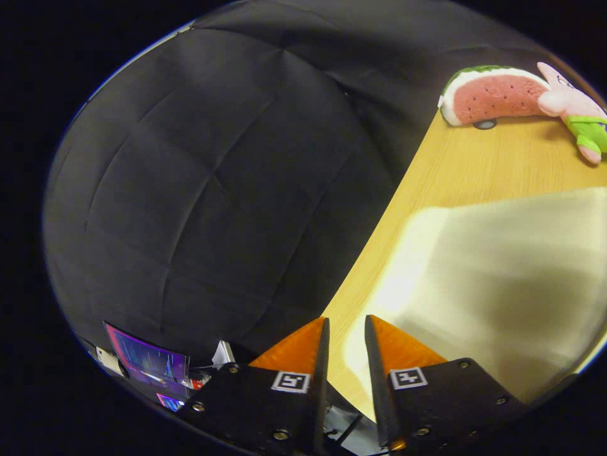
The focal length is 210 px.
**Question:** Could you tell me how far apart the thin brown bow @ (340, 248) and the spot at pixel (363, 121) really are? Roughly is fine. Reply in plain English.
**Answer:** No thin brown bow in view, so I can't say.

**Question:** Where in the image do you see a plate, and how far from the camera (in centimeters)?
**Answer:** The camera can't see the plate from here.

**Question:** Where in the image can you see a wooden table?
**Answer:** (470, 164)

